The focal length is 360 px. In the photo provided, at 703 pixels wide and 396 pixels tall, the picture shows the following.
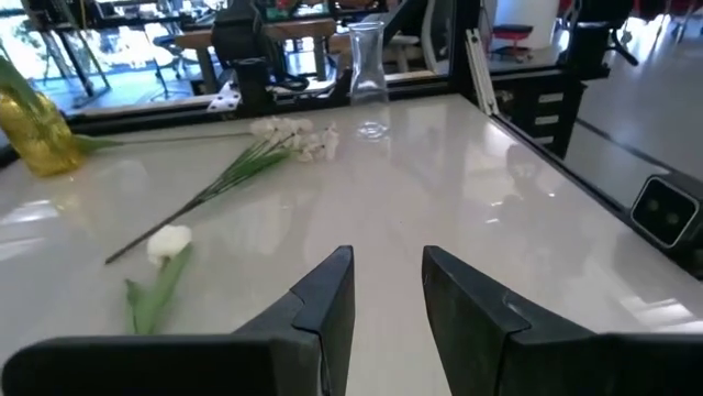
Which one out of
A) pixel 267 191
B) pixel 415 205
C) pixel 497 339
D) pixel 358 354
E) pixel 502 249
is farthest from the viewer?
pixel 267 191

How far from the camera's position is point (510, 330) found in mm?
59

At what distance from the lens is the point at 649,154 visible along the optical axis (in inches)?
83.52

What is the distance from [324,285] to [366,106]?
1.485 ft

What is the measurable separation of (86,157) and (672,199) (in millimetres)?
688

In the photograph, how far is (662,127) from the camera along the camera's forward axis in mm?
2404

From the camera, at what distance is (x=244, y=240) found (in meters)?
0.330

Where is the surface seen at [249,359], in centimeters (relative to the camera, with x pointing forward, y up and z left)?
(3.6, -1.6, 1.1)

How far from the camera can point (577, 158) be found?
214.2cm

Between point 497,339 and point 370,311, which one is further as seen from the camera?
point 370,311

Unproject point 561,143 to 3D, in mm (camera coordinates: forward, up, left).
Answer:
(698, 114, -408)

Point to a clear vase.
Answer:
(368, 67)

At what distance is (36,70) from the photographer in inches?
146.97

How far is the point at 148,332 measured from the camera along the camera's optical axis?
0.245 meters

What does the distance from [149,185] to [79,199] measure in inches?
3.09

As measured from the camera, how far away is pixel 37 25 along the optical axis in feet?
10.238

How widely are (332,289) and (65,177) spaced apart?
0.547 metres

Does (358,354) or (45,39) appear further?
(45,39)
